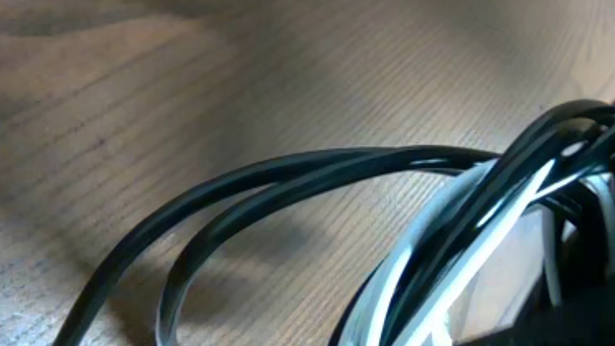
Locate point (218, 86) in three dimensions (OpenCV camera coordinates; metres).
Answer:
(-0.030, -0.030, 0.192)

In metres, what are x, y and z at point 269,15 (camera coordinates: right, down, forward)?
(-0.014, -0.060, 0.212)

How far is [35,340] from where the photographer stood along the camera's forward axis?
0.143m

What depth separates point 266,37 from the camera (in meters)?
0.210

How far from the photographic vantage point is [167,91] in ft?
0.584

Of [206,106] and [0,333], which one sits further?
[206,106]

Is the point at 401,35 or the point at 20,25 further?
the point at 401,35

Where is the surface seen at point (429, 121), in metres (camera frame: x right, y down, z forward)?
(0.067, -0.028, 0.289)

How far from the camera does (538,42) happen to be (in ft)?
1.346

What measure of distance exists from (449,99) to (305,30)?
11.6 cm

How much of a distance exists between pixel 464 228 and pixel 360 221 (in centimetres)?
15.5

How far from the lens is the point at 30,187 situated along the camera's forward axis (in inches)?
5.75

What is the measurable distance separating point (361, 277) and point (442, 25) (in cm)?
15.6

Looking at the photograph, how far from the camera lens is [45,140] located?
150 mm

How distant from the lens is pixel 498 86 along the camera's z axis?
1.161 feet

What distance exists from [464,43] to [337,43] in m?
0.119

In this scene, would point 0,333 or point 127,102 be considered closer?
point 0,333

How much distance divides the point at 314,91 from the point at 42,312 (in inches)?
5.15

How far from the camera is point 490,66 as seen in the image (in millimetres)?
348

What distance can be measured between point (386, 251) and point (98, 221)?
0.139 metres

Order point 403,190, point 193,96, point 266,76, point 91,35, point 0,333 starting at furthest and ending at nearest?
point 403,190
point 266,76
point 193,96
point 91,35
point 0,333

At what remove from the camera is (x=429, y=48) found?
294 mm

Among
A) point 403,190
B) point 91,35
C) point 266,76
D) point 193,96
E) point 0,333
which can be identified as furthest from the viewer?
point 403,190
